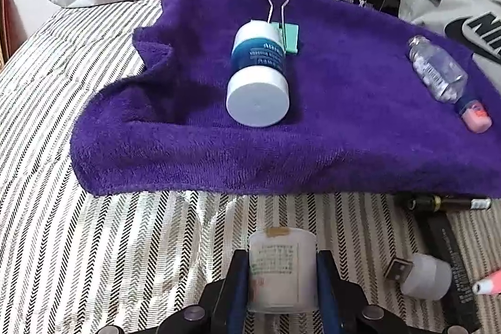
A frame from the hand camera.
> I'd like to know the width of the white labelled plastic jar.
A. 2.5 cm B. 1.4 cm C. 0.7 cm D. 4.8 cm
A. 2.5 cm
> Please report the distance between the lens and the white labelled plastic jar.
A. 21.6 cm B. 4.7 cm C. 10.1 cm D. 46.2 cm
C. 10.1 cm
